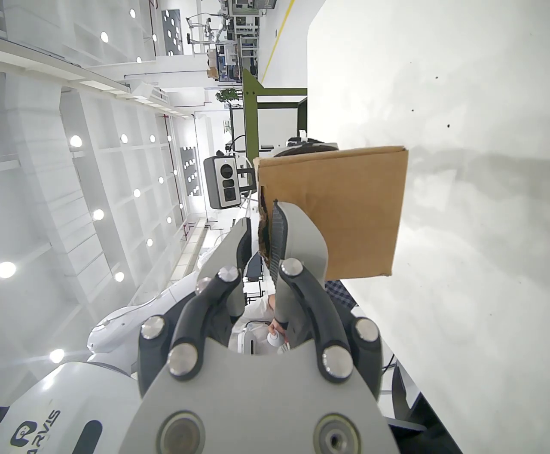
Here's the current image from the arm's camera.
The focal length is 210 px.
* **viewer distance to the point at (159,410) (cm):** 4.7
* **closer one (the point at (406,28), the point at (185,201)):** point at (406,28)
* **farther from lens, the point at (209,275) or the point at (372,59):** point at (372,59)
